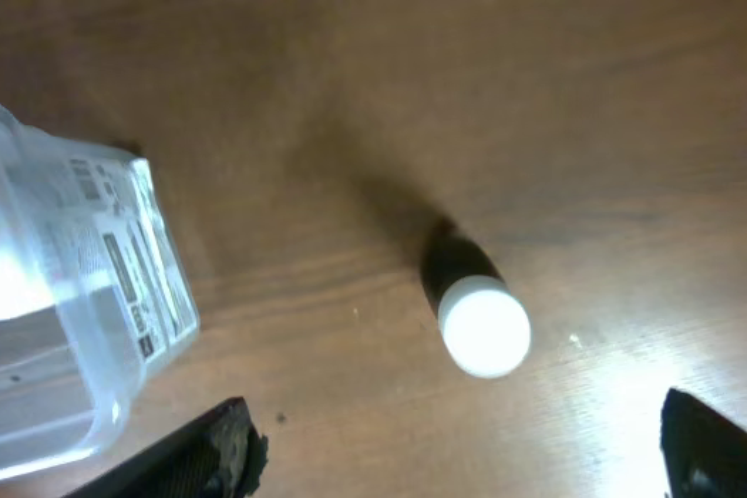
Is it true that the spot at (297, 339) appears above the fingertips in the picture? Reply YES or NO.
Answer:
YES
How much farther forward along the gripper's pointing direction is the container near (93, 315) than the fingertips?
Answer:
3 in
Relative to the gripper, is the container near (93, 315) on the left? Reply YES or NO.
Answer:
YES
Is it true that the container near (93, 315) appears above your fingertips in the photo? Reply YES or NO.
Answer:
YES
